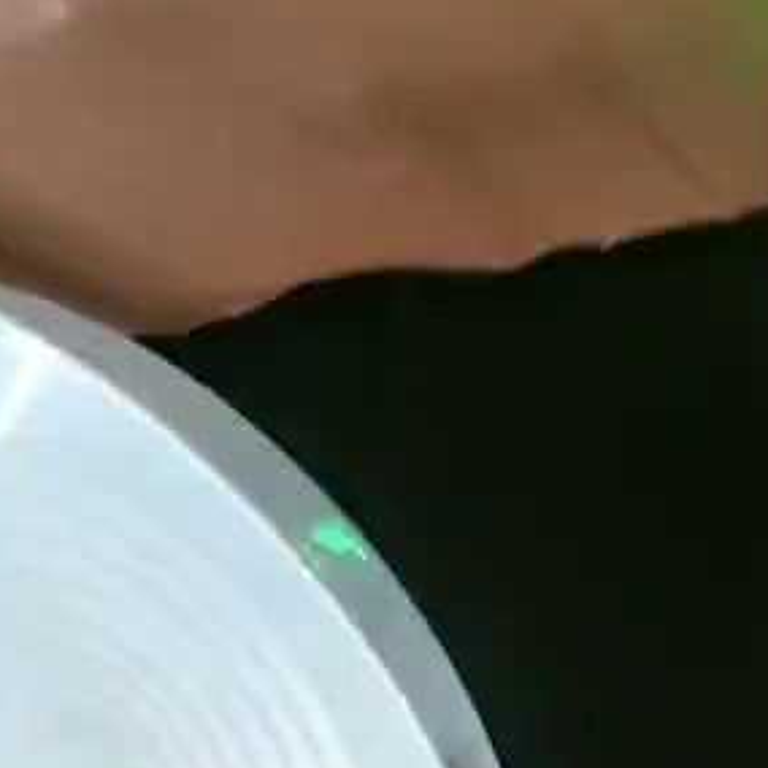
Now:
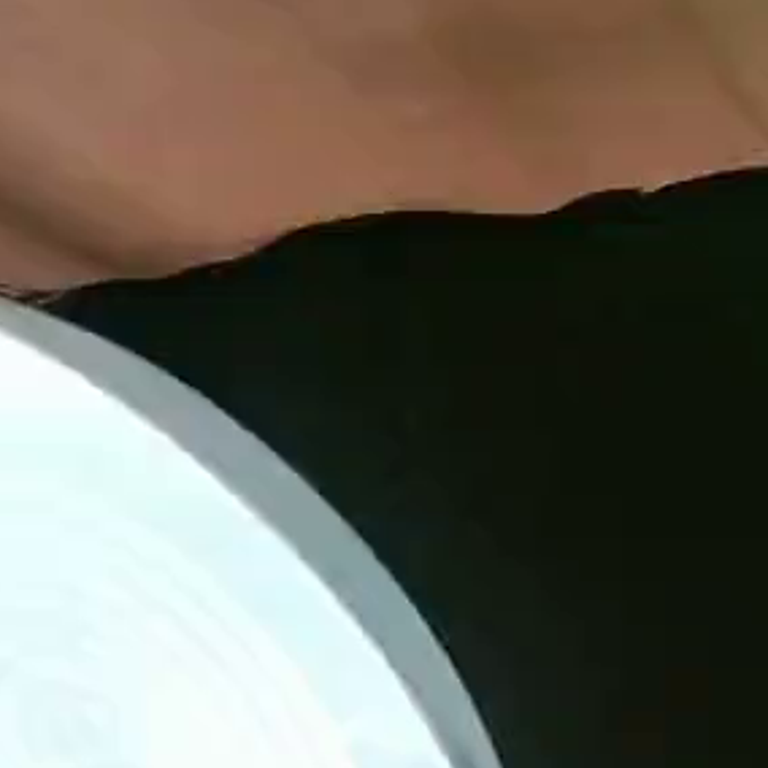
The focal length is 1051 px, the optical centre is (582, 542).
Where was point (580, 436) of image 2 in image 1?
[544, 473]
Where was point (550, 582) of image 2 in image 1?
[514, 611]
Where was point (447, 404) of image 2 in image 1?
[426, 445]
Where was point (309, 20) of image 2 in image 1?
[269, 98]
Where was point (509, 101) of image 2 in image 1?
[462, 165]
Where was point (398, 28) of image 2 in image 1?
[349, 103]
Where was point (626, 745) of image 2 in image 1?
[579, 765]
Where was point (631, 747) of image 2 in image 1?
out of view
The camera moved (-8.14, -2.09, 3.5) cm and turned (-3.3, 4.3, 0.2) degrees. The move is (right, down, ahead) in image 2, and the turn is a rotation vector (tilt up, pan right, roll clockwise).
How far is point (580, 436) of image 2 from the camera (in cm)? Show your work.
Match in image 1: (544, 473)
Lens distortion: small
Corrected for the turn = (544, 473) rotated by (3.3, -4.3, -0.2) degrees = (464, 412)
Parallax in x = 464 - 580 = -116 px
Pixels from centre = 464 - 582 = -118 px
Depth = (focal length * move right - pixels from centre * move ahead) / parallax = (1051 * (-8.14) - (-118) * 3.5) / (-116) = (-8555.14 - (-413)) / (-116) = -8142.14 / (-116) = 70.2 cm
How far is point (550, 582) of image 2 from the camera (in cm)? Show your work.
Match in image 1: (514, 611)
Lens distortion: small
Corrected for the turn = (514, 611) rotated by (3.3, -4.3, -0.2) degrees = (435, 551)
Parallax in x = 435 - 550 = -115 px
Pixels from centre = 435 - 582 = -147 px
Depth = (focal length * move right - pixels from centre * move ahead) / parallax = (1051 * (-8.14) - (-147) * 3.5) / (-115) = (-8555.14 - (-514.5)) / (-115) = -8040.64 / (-115) = 69.9 cm
